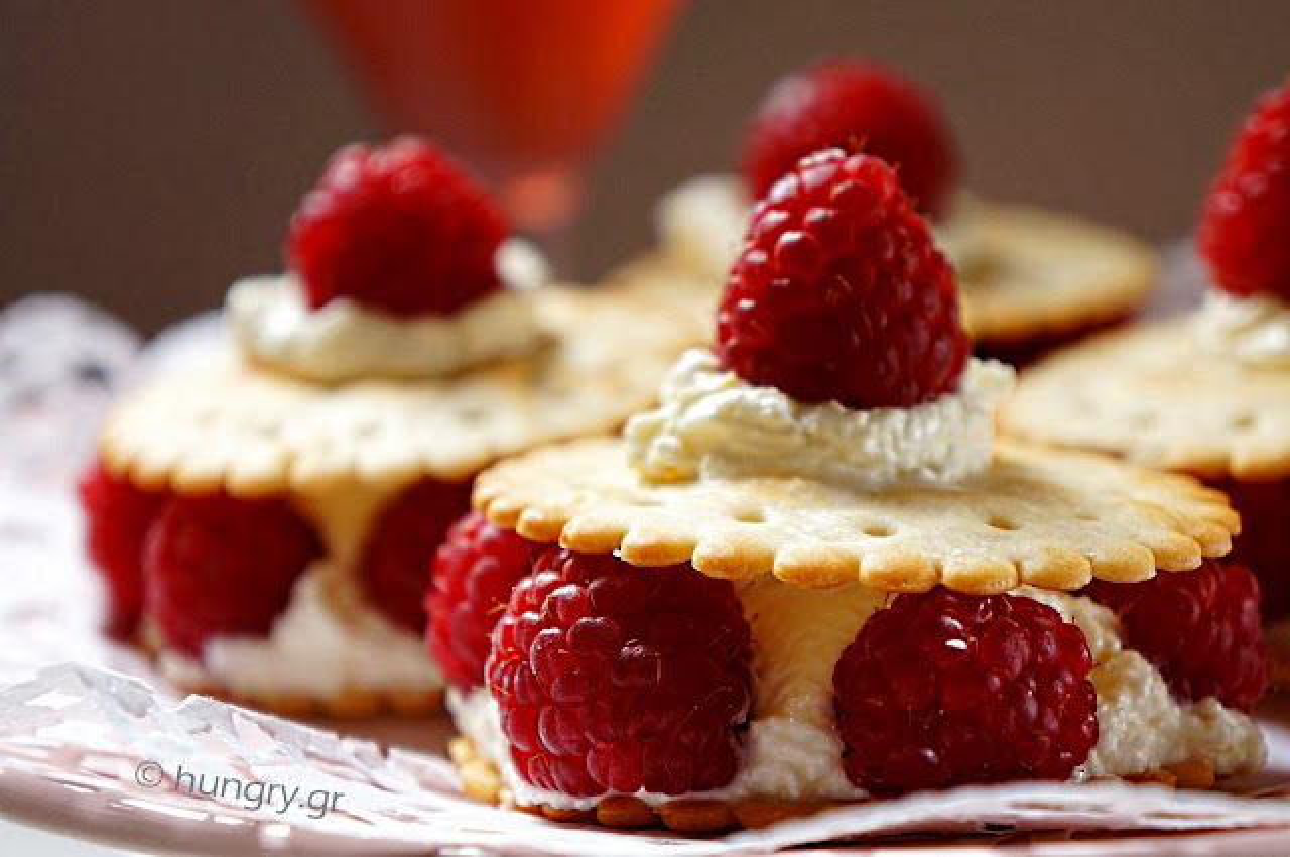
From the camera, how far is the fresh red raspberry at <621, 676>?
Depth: 21.5 centimetres.

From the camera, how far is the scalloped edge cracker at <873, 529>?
Depth: 22.0 centimetres.

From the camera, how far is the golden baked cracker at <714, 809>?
Depth: 21.7 centimetres.

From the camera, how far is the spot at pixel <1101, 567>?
Depth: 21.5 centimetres.

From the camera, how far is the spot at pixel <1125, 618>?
Depth: 22.6 centimetres.

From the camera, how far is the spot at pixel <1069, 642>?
Depth: 21.5 centimetres.

